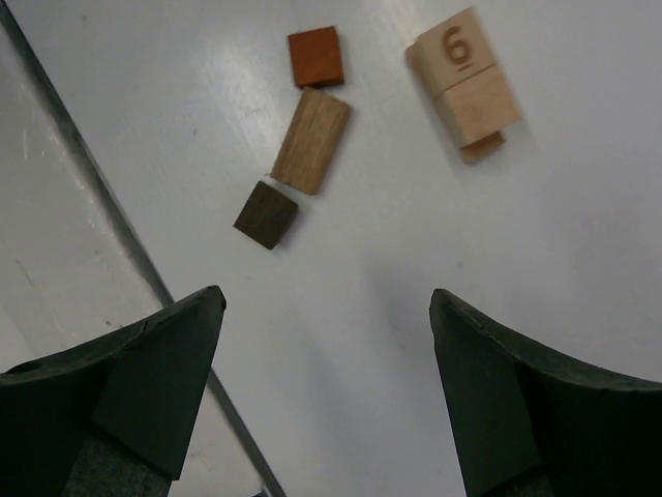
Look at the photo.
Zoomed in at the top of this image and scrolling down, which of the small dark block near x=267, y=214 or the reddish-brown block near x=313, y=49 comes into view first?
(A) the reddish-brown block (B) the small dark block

A

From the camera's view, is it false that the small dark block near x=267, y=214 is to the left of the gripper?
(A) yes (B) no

B

